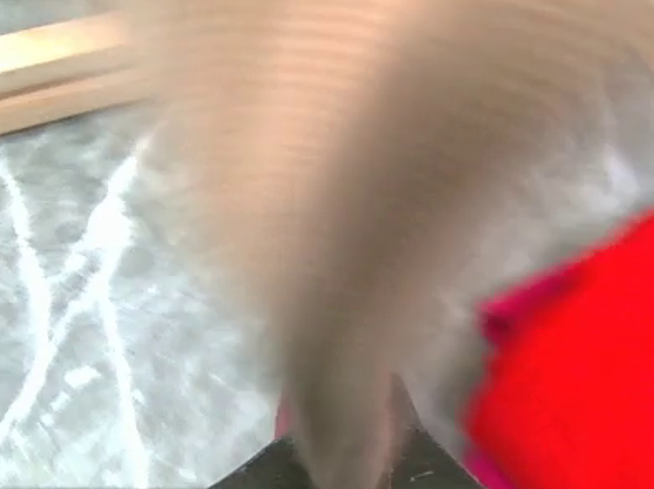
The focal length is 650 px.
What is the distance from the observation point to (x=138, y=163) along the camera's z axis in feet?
0.821

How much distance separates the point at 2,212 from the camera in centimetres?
23.2

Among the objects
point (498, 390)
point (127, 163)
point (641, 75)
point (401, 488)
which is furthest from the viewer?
point (641, 75)

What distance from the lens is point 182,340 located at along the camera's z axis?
22.2 cm

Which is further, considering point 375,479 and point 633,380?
point 633,380

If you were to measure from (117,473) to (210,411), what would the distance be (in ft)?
0.108

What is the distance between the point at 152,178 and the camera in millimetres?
248

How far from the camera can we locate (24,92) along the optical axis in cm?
23.6

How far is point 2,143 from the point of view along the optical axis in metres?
0.244

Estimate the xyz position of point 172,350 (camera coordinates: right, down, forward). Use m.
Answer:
(-0.051, 0.035, 0.220)

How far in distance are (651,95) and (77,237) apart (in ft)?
0.902

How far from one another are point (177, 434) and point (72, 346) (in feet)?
0.145

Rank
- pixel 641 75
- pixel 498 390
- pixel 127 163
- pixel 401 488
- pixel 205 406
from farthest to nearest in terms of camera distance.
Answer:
pixel 641 75, pixel 127 163, pixel 205 406, pixel 498 390, pixel 401 488

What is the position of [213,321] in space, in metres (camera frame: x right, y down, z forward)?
(-0.038, 0.027, 0.227)

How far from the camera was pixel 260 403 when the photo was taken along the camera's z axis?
0.712 feet

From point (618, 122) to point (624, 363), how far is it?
15.8 cm

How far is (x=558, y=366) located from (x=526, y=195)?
0.105 metres

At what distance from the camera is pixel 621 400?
7.41 inches

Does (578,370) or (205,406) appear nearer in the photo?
(578,370)

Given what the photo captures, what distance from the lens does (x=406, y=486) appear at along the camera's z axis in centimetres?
7.9

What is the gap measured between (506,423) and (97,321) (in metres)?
0.135

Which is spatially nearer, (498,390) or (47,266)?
(498,390)

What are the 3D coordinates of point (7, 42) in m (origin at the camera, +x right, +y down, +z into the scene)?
(-0.100, -0.063, 0.223)
